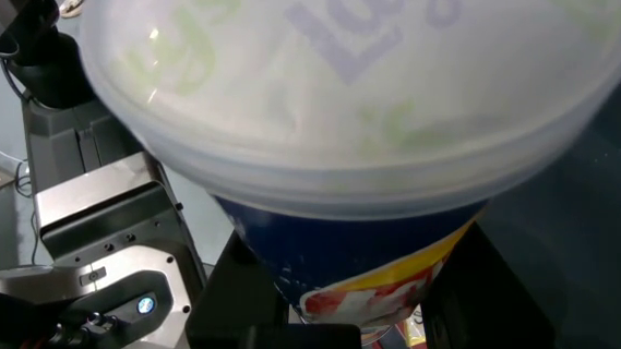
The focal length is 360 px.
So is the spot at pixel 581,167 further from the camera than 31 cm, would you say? no
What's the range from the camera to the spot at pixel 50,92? 44.5 cm
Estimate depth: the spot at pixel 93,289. 36.9 cm
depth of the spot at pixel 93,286 37.2 cm
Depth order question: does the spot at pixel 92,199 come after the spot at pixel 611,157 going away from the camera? yes
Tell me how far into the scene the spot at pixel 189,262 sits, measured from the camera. 40.1 cm
